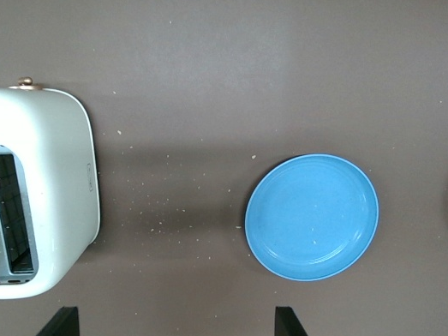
is the white toaster on the gripper's right side
[1] Yes
[2] No

[2] No

How far left/right must the TCP travel to sit in line with the blue plate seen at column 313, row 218?
[1] 18.4 centimeters left
[2] 18.4 centimeters right

[2] 18.4 centimeters right

The blue plate — how far ahead of the fingertips along the approach axis?
[1] 56.3 centimeters
[2] 34.2 centimeters

[2] 34.2 centimeters

